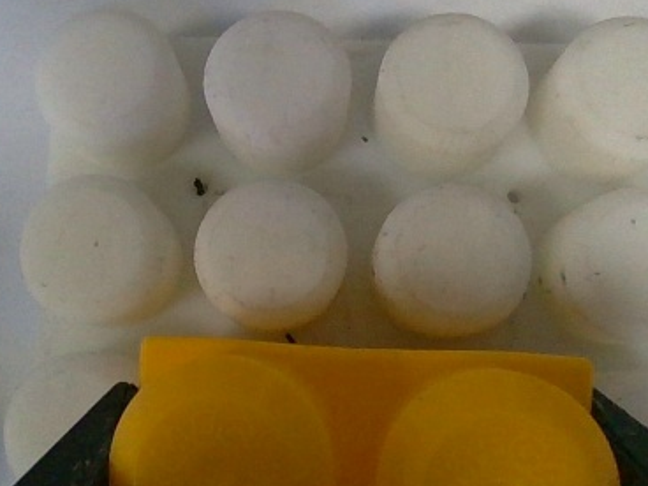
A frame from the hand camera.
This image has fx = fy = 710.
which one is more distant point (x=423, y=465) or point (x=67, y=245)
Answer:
Point (x=67, y=245)
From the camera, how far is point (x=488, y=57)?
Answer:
Around 5.1 in
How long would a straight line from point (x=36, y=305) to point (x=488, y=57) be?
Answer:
Around 4.0 in
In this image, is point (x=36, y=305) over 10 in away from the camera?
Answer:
No
